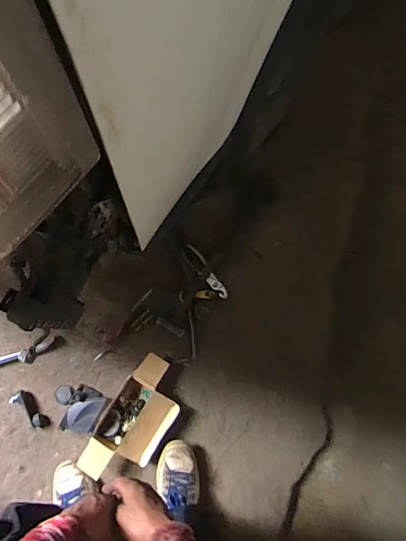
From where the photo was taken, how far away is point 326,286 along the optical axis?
45.19 inches

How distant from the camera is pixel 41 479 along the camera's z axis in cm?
94.4

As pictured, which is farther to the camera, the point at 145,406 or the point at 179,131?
the point at 145,406

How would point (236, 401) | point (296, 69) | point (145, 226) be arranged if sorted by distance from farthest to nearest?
point (296, 69)
point (236, 401)
point (145, 226)

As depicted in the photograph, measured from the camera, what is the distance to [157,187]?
2.116ft

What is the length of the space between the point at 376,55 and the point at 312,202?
1.990ft

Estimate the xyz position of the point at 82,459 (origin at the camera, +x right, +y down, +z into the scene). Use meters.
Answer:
(-0.292, 0.456, 0.894)

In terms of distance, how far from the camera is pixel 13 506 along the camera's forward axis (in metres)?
0.630

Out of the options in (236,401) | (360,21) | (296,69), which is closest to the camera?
(236,401)

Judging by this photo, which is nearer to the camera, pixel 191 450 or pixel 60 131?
pixel 60 131

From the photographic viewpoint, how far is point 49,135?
24.7 centimetres

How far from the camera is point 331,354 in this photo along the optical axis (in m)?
1.107

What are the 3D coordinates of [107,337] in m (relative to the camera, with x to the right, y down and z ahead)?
(-0.262, 0.183, 1.018)

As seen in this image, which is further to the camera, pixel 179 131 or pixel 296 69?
pixel 296 69

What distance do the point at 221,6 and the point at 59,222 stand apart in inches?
14.43

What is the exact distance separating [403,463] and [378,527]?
21.0cm

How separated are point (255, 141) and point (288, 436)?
880 millimetres

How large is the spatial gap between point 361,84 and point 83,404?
54.60 inches

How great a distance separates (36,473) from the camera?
3.106 ft

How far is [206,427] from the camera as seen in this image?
98.1 cm

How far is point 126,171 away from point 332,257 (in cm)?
73.5

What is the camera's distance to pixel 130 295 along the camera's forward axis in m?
1.031

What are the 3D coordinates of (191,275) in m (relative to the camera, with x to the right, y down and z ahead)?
(-0.033, 0.015, 1.037)
